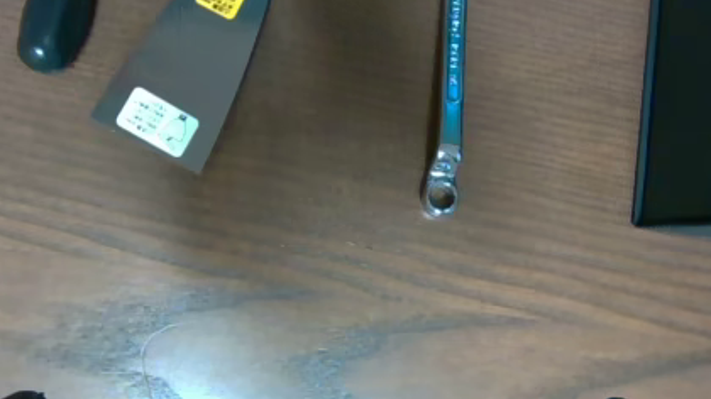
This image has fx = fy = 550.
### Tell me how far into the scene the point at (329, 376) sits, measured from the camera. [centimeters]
~23.4 cm

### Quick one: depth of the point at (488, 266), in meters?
~0.250 m

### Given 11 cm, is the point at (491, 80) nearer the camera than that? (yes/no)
no

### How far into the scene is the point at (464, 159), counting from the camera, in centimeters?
~25.3 cm

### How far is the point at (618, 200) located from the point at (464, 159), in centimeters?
~7.7 cm

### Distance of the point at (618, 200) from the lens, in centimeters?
~26.4 cm

